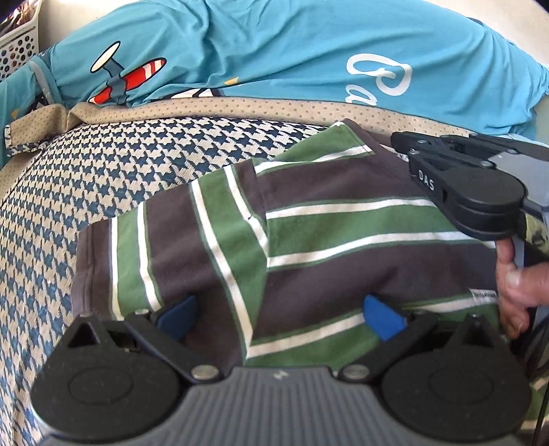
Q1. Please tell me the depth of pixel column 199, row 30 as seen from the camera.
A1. 220 mm.

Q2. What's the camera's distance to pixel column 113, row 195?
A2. 201 mm.

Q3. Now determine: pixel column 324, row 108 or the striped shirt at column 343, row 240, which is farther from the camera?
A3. Pixel column 324, row 108.

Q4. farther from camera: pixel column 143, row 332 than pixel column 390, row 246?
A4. No.

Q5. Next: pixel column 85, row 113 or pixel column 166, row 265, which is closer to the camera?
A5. Pixel column 166, row 265.

